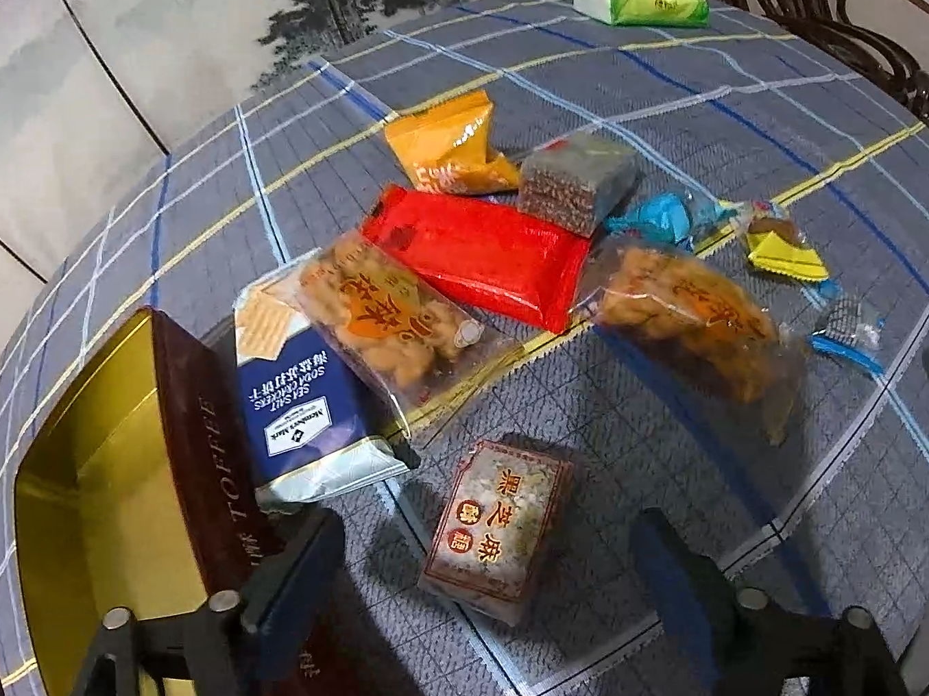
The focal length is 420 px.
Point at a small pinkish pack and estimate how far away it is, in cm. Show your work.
Pixel: (489, 548)
Edge pixels: (444, 511), (546, 546)
Span in pixels = √((546 − 444)² + (546 − 511)²) = 108 px
Actual span ≈ 3.1 cm
Distance from the camera = focal length × actual span ÷ span in pixels = 420 × 3.1 ÷ 108 = 12.1 cm
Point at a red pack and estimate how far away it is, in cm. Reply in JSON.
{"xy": [492, 257], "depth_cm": 16.5}
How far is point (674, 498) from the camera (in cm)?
13.1
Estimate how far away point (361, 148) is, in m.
0.238
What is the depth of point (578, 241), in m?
0.164
